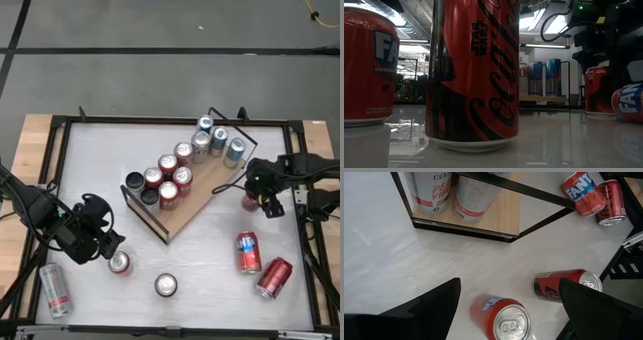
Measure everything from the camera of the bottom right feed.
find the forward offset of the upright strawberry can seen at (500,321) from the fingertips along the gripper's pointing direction 0.049 m
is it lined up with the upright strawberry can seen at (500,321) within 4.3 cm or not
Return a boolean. false
